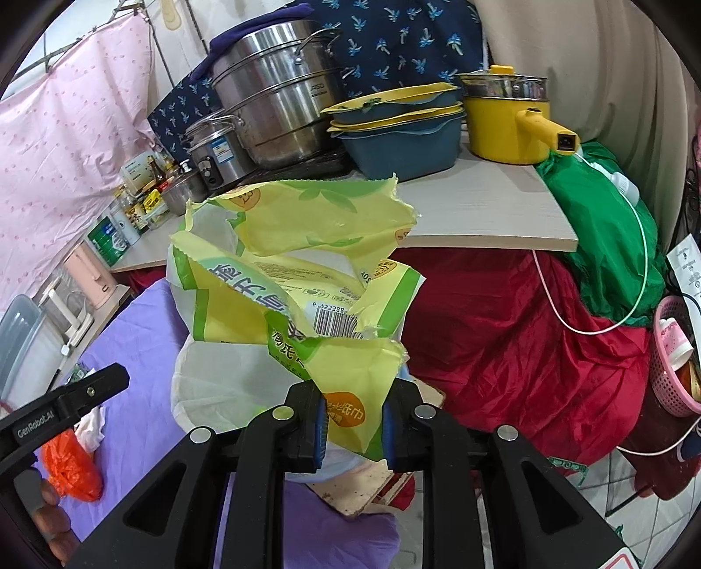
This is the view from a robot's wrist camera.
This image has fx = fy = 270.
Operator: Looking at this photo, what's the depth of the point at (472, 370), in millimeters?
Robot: Its depth is about 610 mm.
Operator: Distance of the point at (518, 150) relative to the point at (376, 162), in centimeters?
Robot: It comes to 24.4 cm.
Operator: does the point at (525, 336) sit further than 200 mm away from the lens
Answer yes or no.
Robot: Yes
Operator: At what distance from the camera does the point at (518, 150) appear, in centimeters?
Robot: Maybe 34.2 cm.
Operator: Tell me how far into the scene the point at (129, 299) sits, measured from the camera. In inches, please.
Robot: About 26.5 in from the camera.
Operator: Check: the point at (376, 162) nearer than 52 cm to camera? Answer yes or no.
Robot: Yes
